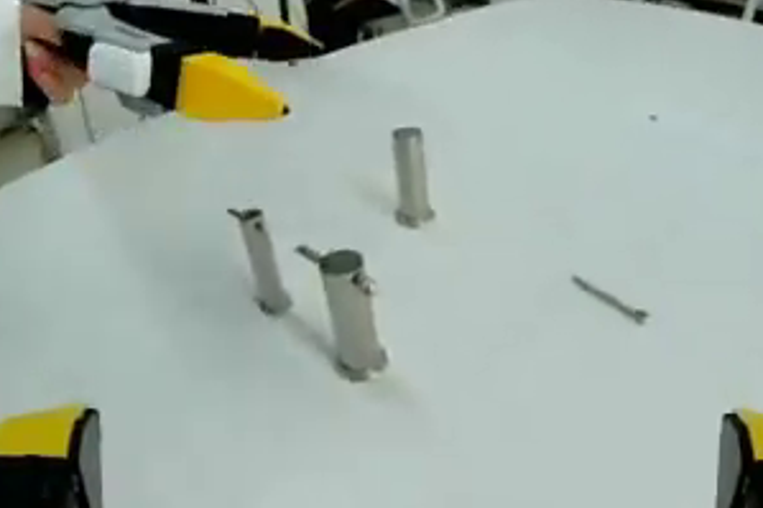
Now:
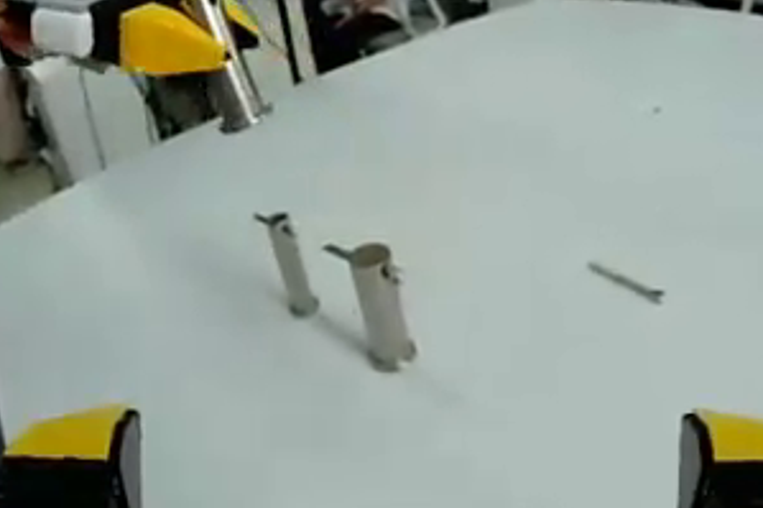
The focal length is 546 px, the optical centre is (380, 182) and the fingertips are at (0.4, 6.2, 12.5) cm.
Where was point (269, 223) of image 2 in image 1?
[242, 218]
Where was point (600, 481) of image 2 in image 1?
[571, 506]
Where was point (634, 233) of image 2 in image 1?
[621, 247]
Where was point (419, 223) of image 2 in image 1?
[402, 226]
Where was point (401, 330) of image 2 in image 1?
[372, 340]
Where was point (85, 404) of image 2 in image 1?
[47, 401]
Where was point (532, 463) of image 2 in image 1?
[500, 485]
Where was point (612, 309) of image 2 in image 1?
[593, 326]
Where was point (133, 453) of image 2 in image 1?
[93, 451]
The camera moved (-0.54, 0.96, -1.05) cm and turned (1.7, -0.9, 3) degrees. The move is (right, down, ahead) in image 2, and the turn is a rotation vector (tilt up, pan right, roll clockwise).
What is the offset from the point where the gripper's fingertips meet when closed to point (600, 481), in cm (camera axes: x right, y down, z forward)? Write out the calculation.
Same point in image 1: (571, 506)
Lens distortion: too large to triangulate
Depth ≈ 18.2 cm
Right of the camera ≈ 8.8 cm
Down from the camera ≈ 12.0 cm
Offset = (right, down, depth) − fingertips = (8.8, 12.0, 18.2) − (0.4, 6.2, 12.5) = (8.4, 5.8, 5.7) cm
Between the fingers? no
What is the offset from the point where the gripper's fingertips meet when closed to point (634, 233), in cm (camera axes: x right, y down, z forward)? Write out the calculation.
Same point in image 1: (621, 247)
Lens distortion: large, but it has little effect on this depth
With the camera's turn undone = (621, 247) rotated by (-1.7, 0.9, -3) degrees = (636, 251)
Parallax in y = 251 − 233 = 18 px
Pixels from centre = 251 − 182 = 69 px
Depth = (focal length × move down − pixels from centre × move ahead) ÷ parallax = (546 × 0.96 − 69 × (-1.05)) ÷ 18 = (524.16 − (-72.45)) ÷ 18 = 596.61 ÷ 18 = 33.1 cm
Right of the camera ≈ 16.7 cm
Down from the camera ≈ 3.4 cm
Offset = (right, down, depth) − fingertips = (16.7, 3.4, 33.1) − (0.4, 6.2, 12.5) = (16.3, -2.8, 20.6) cm
Between the fingers? no
